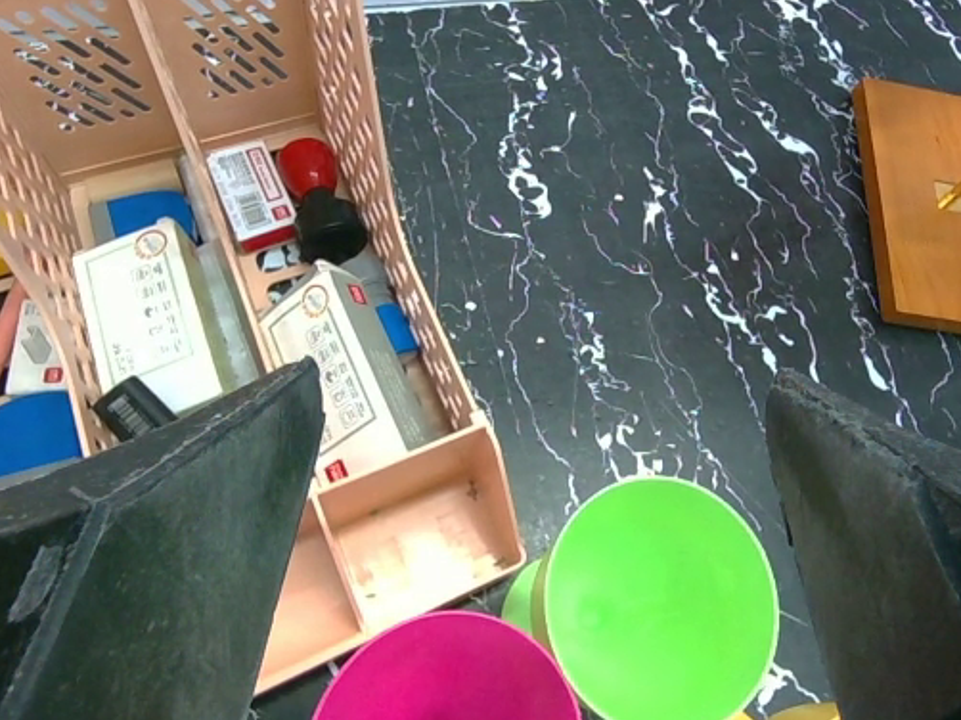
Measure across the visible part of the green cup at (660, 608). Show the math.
Actual size ~ 8.2 cm
Endpoints: (570, 518), (750, 698)
Apparent size = sqrt((750 - 570)**2 + (698 - 518)**2) = 255 px
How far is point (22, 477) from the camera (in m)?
0.363
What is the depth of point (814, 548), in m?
0.120
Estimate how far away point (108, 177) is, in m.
0.453
